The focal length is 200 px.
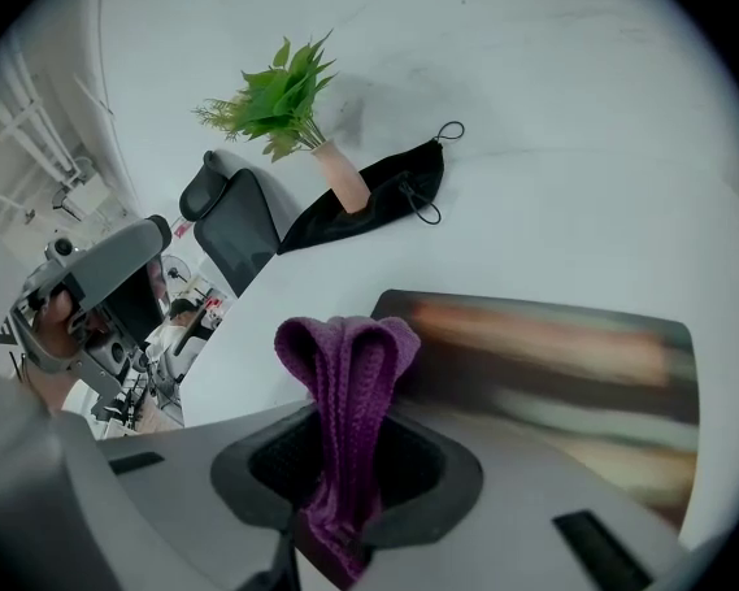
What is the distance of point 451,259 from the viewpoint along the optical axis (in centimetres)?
17.5

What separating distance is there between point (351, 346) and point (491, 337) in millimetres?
88

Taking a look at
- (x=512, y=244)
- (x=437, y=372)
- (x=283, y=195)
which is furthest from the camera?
(x=283, y=195)

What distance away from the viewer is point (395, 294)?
0.567ft

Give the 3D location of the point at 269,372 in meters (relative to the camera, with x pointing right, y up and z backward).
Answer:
(-0.109, -0.084, -0.191)

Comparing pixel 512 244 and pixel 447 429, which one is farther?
pixel 512 244

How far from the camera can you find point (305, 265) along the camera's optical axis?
31.3cm

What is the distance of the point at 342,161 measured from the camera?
295 millimetres

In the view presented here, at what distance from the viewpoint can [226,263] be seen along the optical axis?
2.605 ft

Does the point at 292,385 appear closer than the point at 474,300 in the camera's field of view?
No

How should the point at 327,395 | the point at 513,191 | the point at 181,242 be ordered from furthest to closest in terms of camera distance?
the point at 181,242 → the point at 513,191 → the point at 327,395

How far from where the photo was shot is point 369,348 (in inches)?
3.63

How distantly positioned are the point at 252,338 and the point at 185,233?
1.409 metres

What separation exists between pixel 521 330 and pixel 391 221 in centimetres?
21.6

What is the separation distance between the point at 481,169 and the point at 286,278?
36.2cm

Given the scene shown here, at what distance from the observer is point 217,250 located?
2.504 ft

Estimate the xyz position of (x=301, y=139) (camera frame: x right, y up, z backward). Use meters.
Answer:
(-0.110, 0.266, -0.273)

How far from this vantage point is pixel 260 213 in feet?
1.983

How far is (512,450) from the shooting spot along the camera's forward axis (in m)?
0.069

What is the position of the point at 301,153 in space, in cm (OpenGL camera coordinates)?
(-17.4, 38.1, -44.5)

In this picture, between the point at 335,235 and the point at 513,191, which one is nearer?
the point at 513,191

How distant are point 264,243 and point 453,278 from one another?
2.364 feet

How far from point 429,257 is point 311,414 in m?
0.168
